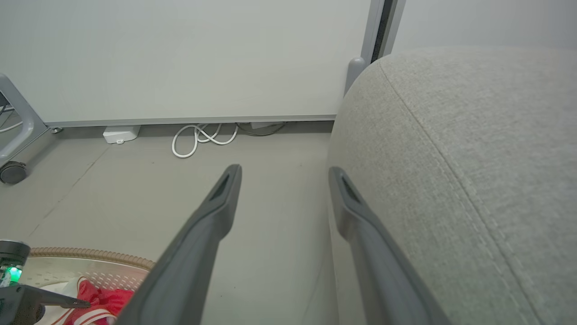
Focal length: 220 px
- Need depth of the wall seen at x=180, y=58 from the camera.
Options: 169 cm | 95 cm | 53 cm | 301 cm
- 53 cm
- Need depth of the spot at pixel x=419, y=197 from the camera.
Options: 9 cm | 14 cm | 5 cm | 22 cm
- 14 cm
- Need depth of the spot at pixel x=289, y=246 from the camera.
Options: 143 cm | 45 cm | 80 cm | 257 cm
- 45 cm
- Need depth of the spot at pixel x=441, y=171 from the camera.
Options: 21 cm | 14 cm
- 14 cm
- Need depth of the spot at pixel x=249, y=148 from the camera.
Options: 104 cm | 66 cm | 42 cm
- 66 cm
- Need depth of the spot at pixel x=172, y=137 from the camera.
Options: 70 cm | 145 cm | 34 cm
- 70 cm
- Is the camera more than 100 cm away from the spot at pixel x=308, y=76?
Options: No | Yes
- No
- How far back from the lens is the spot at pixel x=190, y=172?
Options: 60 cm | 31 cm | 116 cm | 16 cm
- 60 cm
